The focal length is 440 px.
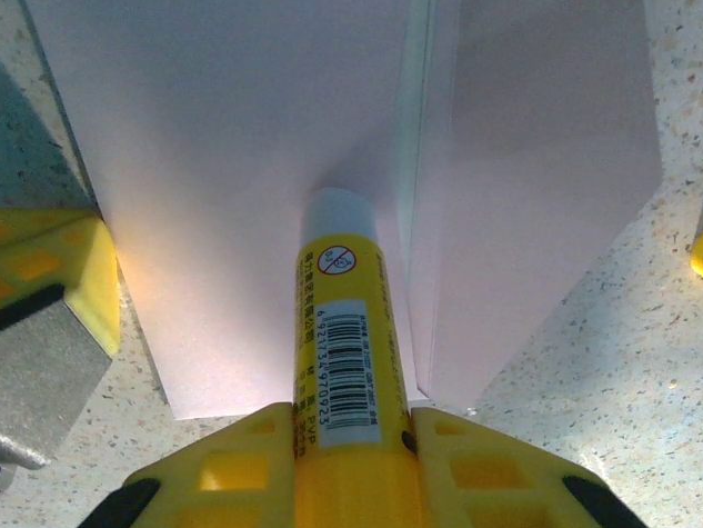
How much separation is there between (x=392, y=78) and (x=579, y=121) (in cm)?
6.0

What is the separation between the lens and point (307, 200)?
0.462ft

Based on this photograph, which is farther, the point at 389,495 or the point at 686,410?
the point at 686,410

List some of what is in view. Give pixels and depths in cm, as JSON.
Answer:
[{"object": "yellow glue stick", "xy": [340, 331], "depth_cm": 9.2}, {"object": "pale pink envelope", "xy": [240, 142], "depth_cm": 13.0}]

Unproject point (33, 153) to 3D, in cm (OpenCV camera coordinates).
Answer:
(-9.4, -3.3, 12.8)

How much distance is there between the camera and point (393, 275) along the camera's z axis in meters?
0.157

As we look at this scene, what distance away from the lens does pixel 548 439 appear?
0.697 ft

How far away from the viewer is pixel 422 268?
157mm

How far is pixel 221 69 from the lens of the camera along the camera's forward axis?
120 millimetres

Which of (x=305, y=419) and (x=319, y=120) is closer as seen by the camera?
(x=305, y=419)

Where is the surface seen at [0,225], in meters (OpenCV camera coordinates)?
(-0.097, -0.011, 0.119)

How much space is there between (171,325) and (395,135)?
4.15 inches

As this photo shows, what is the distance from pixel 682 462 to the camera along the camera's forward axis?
23.1cm

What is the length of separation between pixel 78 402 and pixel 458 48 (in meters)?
0.147

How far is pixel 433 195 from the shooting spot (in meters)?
0.143

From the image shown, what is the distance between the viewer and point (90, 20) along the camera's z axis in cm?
11.2

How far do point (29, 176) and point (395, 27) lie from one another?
0.117 meters

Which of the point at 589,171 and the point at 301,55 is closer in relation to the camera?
the point at 301,55
